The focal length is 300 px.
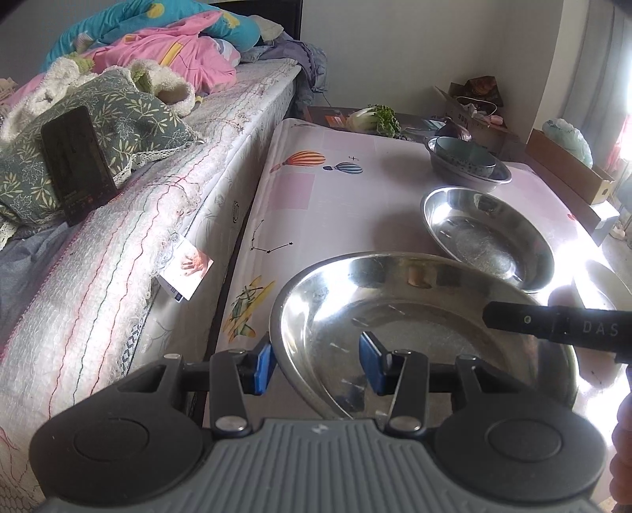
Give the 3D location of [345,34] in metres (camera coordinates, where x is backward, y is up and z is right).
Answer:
(-1.400, 1.473, 0.169)

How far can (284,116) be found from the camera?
1253 mm

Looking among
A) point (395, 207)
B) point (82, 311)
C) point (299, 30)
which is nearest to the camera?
point (82, 311)

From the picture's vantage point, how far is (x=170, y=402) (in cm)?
6.5

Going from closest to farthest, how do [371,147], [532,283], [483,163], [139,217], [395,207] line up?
[139,217] → [532,283] → [395,207] → [483,163] → [371,147]

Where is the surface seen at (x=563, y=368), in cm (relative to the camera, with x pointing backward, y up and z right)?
(-12.8, -6.1, 15.3)

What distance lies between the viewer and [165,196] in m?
0.254

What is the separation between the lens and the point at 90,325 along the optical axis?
0.157 metres

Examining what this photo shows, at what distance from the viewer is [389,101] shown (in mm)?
1713

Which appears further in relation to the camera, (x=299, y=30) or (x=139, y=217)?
(x=299, y=30)

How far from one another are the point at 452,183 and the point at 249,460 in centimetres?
49.6

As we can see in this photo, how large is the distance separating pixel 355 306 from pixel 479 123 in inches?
68.92

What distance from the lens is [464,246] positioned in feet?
1.116

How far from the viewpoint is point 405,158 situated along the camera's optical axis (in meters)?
0.511

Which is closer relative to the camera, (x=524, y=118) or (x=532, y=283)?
(x=532, y=283)

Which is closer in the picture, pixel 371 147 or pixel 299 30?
pixel 371 147

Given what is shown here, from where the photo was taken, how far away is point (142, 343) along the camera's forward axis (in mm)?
249

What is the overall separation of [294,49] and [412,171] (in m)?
1.250

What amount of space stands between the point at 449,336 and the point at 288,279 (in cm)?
16.0

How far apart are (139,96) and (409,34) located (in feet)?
6.019

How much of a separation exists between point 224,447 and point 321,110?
3.160 ft

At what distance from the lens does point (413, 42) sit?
139.8cm

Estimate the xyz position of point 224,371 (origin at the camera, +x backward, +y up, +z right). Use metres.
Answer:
(-0.084, -0.031, -0.029)
